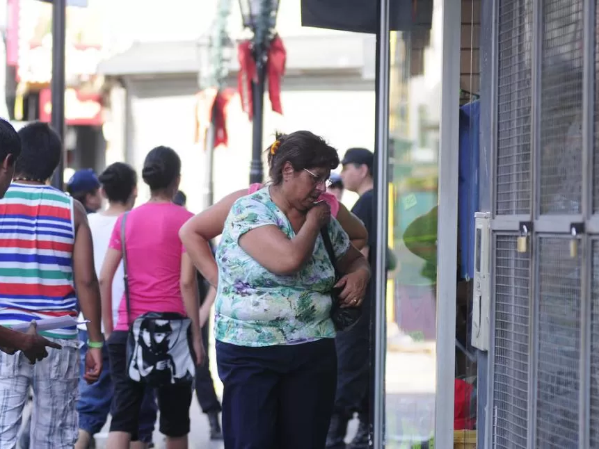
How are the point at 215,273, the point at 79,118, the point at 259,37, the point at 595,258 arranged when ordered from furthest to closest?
1. the point at 79,118
2. the point at 259,37
3. the point at 215,273
4. the point at 595,258

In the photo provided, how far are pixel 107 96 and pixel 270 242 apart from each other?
3903 cm

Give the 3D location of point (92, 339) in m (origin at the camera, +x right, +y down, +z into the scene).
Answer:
(-0.97, 0.54, 10.41)

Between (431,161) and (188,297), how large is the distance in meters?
2.16

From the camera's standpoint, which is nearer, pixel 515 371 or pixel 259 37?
pixel 515 371

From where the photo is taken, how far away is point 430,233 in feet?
33.7

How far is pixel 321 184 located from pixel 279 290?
486 mm

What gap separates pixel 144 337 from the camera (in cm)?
1146

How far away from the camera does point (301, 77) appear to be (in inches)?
1741

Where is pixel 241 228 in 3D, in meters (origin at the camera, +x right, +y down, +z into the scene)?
(-0.22, 0.01, 8.60)

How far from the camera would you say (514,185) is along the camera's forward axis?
7.66 m

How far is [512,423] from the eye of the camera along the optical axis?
300 inches

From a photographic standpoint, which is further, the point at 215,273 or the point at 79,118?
the point at 79,118

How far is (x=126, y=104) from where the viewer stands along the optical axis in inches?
1839

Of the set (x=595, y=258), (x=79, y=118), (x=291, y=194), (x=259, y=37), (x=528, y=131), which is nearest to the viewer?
(x=595, y=258)

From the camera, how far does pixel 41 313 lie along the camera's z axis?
970 centimetres

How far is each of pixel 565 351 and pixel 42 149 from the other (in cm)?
383

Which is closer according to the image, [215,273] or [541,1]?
[541,1]

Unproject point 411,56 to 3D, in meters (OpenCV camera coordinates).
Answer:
(0.55, -0.83, 10.91)

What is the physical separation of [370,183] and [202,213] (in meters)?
5.35

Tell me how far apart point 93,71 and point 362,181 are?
30165 mm

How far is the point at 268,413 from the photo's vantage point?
8.70 meters

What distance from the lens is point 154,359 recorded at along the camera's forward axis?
11.3 metres
